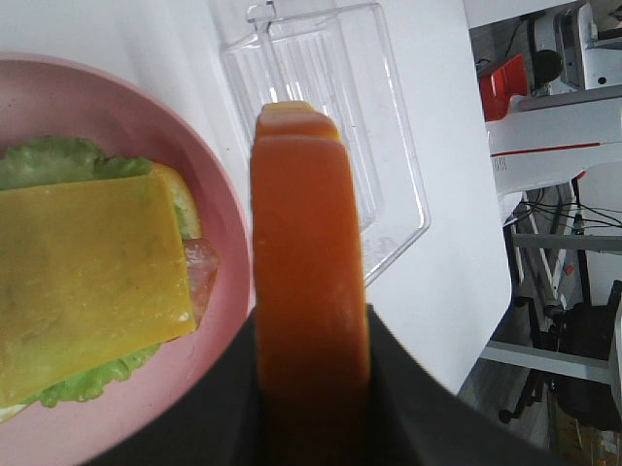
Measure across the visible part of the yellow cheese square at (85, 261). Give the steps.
Real span ≈ 7.9 cm
Edge pixels: (77, 183), (97, 364)
Span in pixels = √((97 - 77)² + (364 - 183)²) = 182 px
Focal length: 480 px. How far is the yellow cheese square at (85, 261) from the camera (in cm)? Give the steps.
Depth = focal length × real span / span in pixels = 480 × 7.9 / 182 = 20.8 cm
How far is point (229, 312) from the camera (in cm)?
28.1
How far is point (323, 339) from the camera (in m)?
0.08
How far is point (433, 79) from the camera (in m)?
0.53
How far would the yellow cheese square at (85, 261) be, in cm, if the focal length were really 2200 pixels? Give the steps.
Depth = focal length × real span / span in pixels = 2200 × 7.9 / 182 = 95.5 cm
